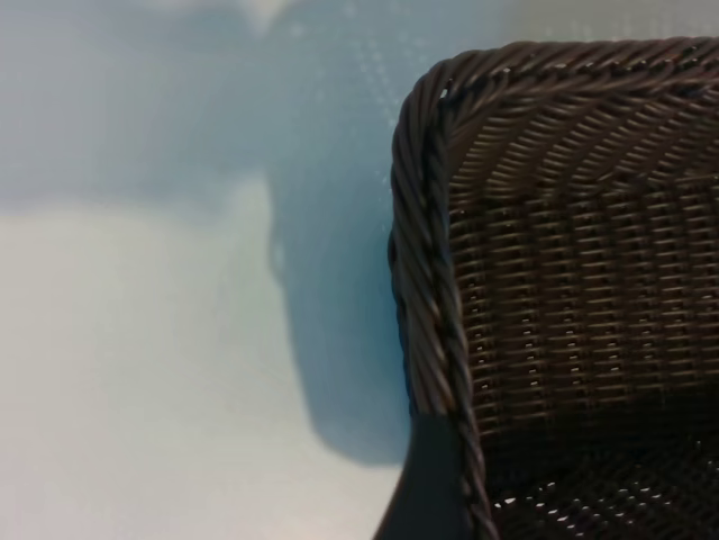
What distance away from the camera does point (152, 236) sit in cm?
27.1

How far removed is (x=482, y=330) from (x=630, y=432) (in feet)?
0.313

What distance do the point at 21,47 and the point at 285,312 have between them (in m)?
0.167

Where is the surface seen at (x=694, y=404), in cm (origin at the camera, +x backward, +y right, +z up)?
(-30.3, 17.0, -7.7)

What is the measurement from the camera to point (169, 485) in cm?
27.2

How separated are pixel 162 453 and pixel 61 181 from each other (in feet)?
0.435

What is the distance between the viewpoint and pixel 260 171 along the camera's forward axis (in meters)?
0.281

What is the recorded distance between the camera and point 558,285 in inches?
11.44

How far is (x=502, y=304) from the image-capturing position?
0.939ft

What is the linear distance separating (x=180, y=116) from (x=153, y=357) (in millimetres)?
113

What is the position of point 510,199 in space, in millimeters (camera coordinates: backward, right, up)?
(-284, 70, 27)

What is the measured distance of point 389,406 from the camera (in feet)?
0.968

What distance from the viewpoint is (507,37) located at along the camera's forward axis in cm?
30.8

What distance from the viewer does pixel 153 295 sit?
0.271 meters

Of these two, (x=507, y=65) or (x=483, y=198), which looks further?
(x=483, y=198)

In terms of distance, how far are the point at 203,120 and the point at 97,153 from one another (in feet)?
0.164

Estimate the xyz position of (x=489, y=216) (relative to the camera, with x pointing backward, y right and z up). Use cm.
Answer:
(-28.4, 6.0, 1.9)

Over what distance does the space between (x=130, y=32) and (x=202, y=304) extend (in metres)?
0.130

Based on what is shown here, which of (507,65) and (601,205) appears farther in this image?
(601,205)

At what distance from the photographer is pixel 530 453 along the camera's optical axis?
28.8 centimetres

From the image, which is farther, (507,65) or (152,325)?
(152,325)
